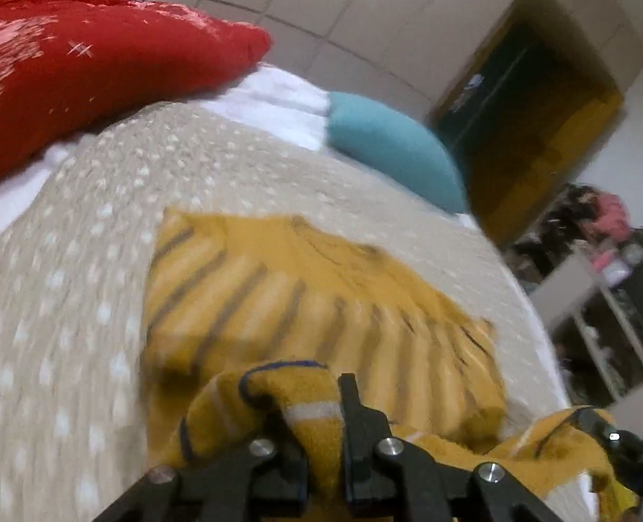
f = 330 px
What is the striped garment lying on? A beige dotted bedcover
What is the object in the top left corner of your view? It is a red pillow with a pale pattern on it.
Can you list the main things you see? Bed, red pillow, teal pillow, yellow striped garment, doorway, cluttered shelves, black grippers
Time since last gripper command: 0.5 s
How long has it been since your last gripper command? 0.5 s
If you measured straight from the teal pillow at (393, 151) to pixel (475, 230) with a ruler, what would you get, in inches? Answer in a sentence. The real-world distance between the teal pillow at (393, 151) and pixel (475, 230) is approximately 11.9 inches.
